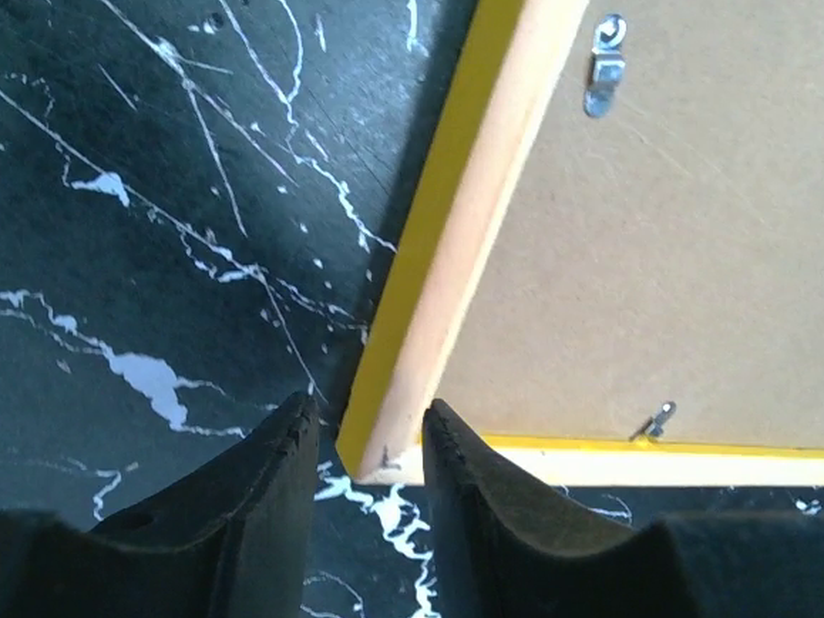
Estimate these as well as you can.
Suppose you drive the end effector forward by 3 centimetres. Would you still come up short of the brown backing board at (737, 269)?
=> Yes.
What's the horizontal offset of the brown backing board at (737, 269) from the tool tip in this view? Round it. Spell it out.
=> Right by twelve centimetres.
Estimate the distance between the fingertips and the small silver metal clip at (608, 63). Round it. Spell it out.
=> Ten centimetres.
